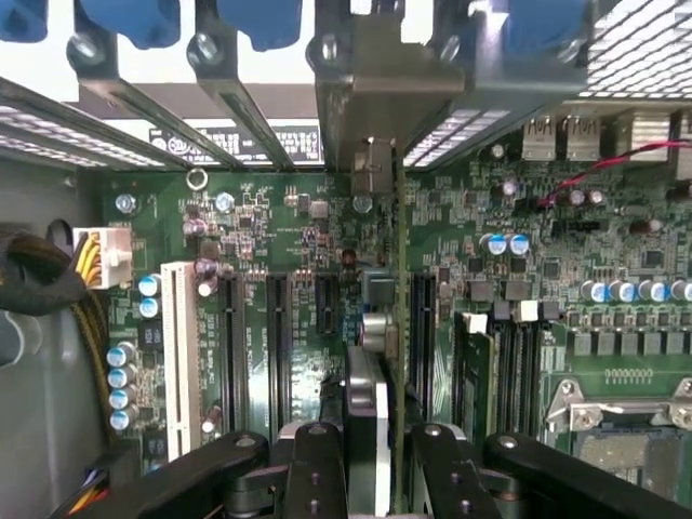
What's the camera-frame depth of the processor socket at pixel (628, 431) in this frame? Around 7.5 inches
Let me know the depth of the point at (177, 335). Around 6.8 inches
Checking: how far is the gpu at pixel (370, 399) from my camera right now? Around 4.7 inches
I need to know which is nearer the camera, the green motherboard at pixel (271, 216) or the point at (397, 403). The point at (397, 403)
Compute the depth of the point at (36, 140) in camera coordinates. Around 4.6 inches
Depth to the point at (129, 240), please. Around 7.0 inches
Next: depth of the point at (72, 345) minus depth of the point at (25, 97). Around 3.4 inches
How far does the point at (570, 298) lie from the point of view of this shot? Around 7.3 inches
